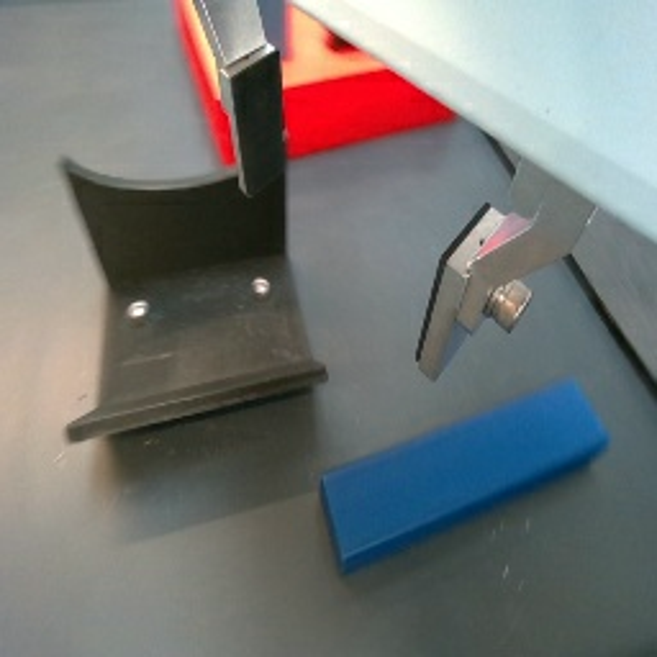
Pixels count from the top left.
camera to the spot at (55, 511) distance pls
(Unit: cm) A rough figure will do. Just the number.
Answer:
19
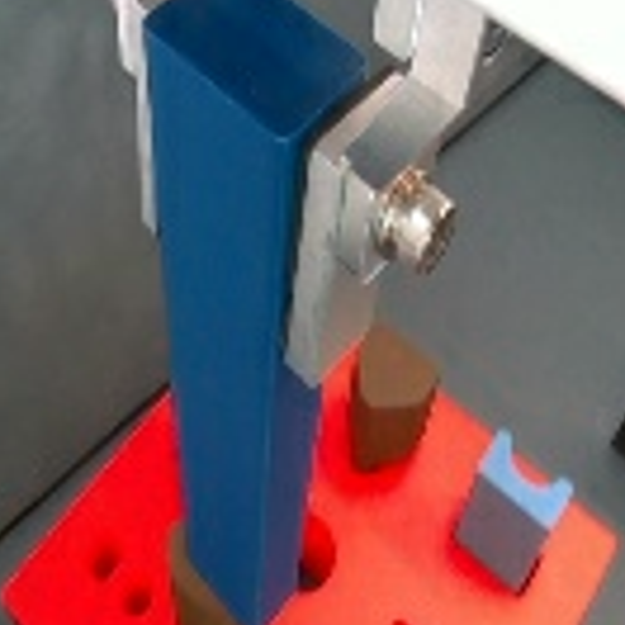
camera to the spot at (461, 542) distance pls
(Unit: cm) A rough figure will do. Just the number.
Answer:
39
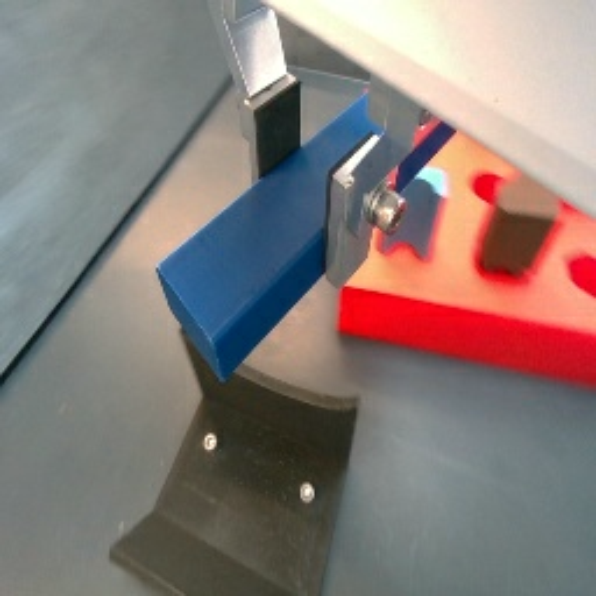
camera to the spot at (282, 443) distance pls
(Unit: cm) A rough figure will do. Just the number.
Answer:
27
